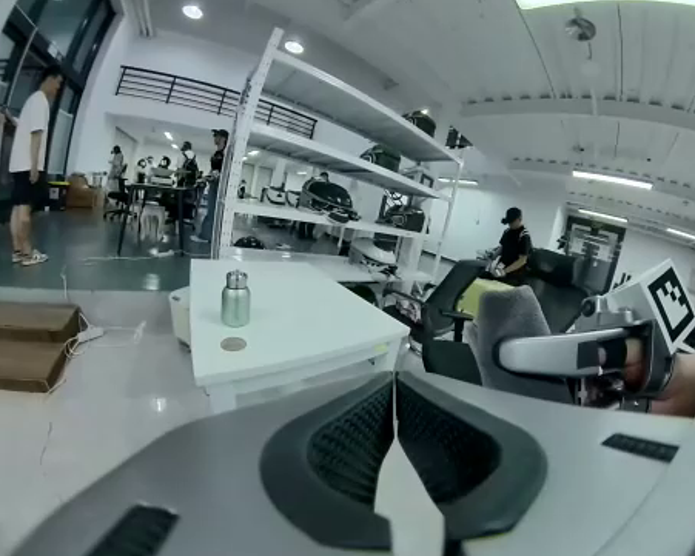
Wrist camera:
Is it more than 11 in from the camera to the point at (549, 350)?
No
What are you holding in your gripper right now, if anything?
I don't appear to be holding anything in my gripper.
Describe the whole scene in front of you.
I'm in a large, bright indoor workspace with a white table nearby that has a small metallic green bottle and a flat round object on it. Behind the table is a tall white shelving unit holding dark equipment, and several people are standing or working around the room. To the right there are office chairs and a hand-held device with a black-and-white square marker on it.
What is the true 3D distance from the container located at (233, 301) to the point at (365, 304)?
18.9 in
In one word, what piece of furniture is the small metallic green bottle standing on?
Table
